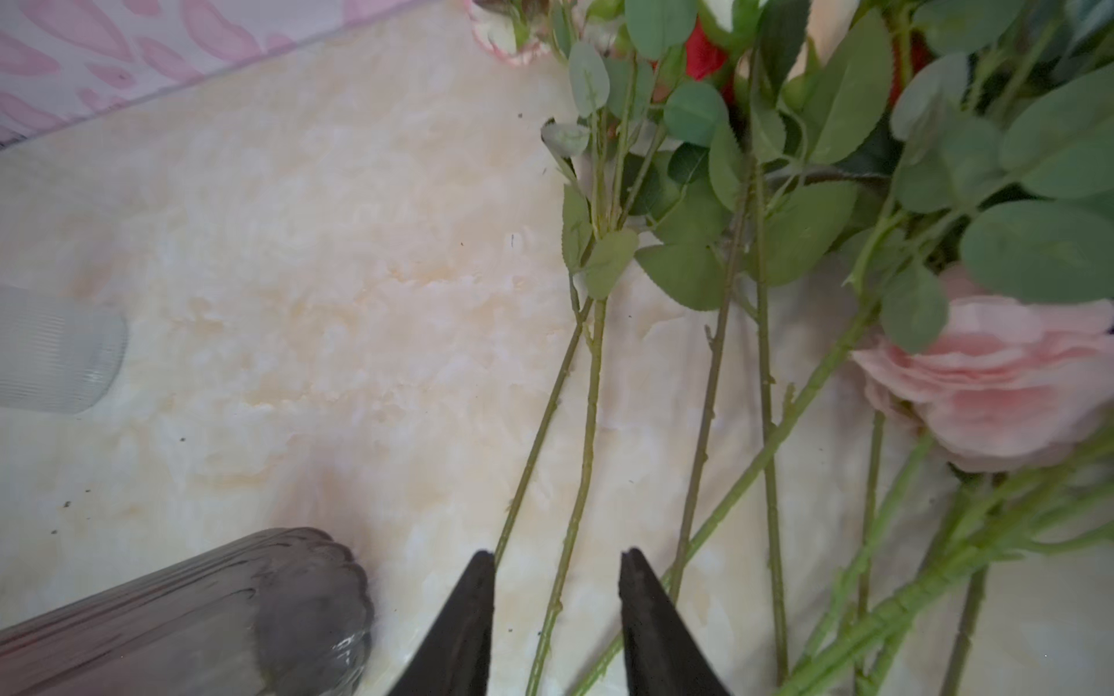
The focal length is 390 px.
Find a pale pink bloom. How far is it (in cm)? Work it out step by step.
Pixel: (1007, 387)
Edge pixels: (962, 467), (1001, 297)
Apparent size = sqrt((1001 - 962)^2 + (467 - 297)^2) = 174 px
Physical size ≈ 5.9 cm
Depth = focal length * physical size / apparent size = 390 * 5.9 / 174 = 13.2 cm
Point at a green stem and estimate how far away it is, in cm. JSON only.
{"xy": [740, 221], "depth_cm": 18.8}
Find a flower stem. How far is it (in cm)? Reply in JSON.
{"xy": [601, 305], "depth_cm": 20.4}
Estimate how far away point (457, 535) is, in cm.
21.5
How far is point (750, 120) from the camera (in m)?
0.175
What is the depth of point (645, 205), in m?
0.221
